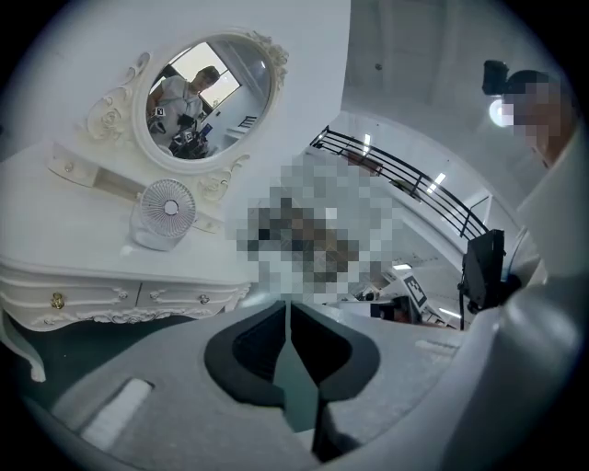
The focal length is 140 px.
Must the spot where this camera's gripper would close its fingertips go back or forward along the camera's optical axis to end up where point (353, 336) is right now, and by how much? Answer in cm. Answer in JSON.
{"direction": "back", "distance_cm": 5.3}

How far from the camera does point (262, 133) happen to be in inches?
23.72

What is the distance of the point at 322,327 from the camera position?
70 mm

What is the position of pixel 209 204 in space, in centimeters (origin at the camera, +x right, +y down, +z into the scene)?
(-42.2, -15.1, 62.8)

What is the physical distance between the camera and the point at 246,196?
78.7 centimetres

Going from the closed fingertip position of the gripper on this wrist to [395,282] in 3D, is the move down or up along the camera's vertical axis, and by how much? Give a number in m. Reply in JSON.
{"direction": "down", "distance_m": 0.024}

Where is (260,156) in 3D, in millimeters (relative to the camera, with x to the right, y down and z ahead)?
(-181, -435, 703)

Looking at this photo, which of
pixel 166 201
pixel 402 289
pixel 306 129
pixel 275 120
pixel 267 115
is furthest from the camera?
pixel 306 129

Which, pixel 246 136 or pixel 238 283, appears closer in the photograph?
pixel 238 283

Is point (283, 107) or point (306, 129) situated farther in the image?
point (306, 129)

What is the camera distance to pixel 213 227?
23.66 inches

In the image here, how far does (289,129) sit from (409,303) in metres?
0.955

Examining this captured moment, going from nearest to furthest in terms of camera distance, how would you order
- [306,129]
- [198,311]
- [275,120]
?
[198,311] → [275,120] → [306,129]

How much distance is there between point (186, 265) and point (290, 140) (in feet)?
2.858

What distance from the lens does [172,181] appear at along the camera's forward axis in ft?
0.892

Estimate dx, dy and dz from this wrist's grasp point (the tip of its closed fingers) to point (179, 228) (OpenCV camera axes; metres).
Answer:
(-0.299, -0.069, 0.185)

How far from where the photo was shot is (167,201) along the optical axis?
10.36 inches

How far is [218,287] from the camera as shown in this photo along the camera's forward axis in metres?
0.428

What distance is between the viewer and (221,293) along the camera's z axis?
45.8 cm

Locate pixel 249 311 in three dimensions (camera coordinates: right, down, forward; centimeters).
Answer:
(-3.0, 5.3, 8.6)

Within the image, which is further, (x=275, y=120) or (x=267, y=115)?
(x=275, y=120)

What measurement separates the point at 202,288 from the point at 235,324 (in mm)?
416

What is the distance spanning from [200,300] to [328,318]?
50.0 centimetres

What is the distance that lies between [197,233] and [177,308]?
1.012ft

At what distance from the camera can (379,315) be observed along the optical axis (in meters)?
0.146

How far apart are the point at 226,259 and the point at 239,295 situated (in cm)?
20.8

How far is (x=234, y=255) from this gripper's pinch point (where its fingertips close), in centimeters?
59.2
